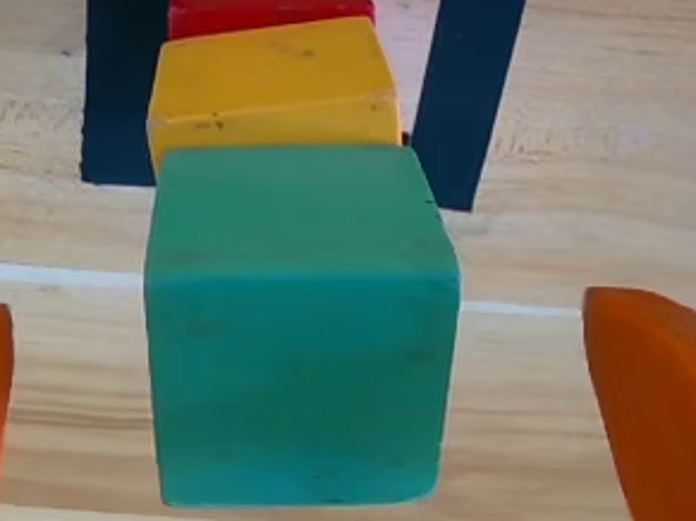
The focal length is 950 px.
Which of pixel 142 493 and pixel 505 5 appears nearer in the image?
pixel 505 5

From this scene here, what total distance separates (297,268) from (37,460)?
0.20 metres

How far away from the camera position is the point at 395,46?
0.23 metres

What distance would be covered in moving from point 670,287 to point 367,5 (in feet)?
0.44

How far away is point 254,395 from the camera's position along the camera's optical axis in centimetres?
12.4

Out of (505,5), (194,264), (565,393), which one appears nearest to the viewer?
(194,264)

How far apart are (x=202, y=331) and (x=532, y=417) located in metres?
0.19

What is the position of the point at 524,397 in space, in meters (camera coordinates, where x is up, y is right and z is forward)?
(-0.041, 0.052, 0.288)

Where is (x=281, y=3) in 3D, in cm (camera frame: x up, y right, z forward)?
(4.9, -1.3, 18.2)

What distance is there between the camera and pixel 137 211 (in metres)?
0.24

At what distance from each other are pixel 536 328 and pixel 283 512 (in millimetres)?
101

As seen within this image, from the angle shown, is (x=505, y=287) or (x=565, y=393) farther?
(x=565, y=393)

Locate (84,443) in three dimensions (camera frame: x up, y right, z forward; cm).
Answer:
(-5.6, -8.1, 28.1)

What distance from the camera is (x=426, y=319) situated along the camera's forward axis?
4.79 inches

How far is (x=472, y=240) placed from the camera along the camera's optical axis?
0.26 meters

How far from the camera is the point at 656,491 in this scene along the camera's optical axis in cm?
11.9

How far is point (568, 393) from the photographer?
289 mm

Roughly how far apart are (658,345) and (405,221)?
3.6 centimetres

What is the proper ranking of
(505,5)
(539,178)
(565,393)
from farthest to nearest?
1. (565,393)
2. (539,178)
3. (505,5)

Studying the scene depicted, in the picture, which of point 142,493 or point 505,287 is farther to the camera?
point 142,493

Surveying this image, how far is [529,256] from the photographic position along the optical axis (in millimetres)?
262

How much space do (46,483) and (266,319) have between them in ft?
0.65

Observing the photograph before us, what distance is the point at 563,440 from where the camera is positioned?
29.8 cm
